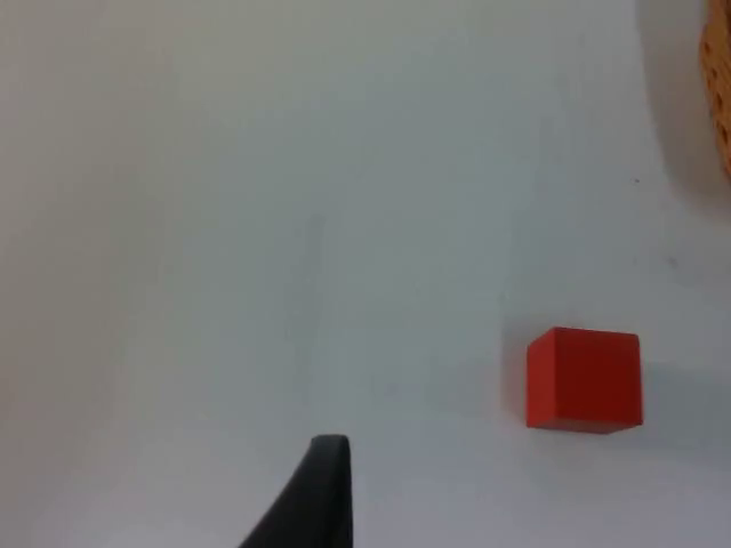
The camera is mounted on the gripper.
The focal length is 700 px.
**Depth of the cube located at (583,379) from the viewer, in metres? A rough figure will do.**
Roughly 0.37 metres

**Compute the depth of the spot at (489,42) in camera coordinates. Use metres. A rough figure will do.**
Roughly 0.50 metres

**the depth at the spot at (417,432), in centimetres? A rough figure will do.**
Roughly 40 centimetres

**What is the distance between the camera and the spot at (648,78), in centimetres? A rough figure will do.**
Roughly 50 centimetres

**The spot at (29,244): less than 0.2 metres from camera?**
No

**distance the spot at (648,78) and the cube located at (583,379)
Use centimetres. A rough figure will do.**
Roughly 25 centimetres

